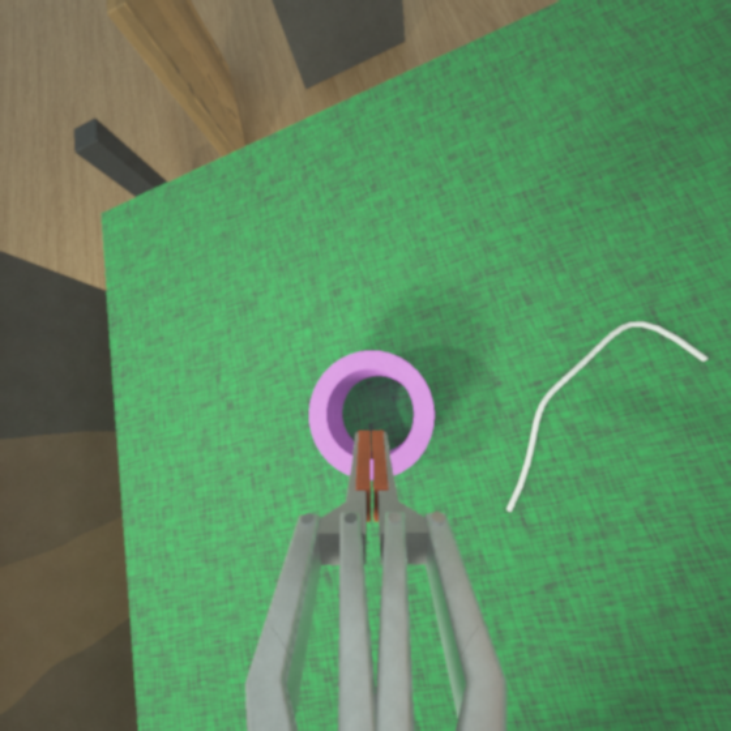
Work out how far the surface at (229, 447) is from the surface at (313, 118). Reply in plain English.
roughly 41.4 centimetres
Which one is closer up, the surface at (189, 25) or the surface at (229, 447)? Reply in plain English.
The nearer one is the surface at (229, 447).
Checking: how far is the surface at (436, 308) from my camera right now? Reply in plain English.
29.4 centimetres.
distance camera the surface at (313, 118)
Reply in plain English.
Maybe 36.5 centimetres.
How far from the camera would you say the surface at (372, 62) is? Reply in plain English.
Approximately 145.8 centimetres.
Need depth of the surface at (63, 319) from the camera. Reply in plain English.
Depth: 50.6 centimetres.
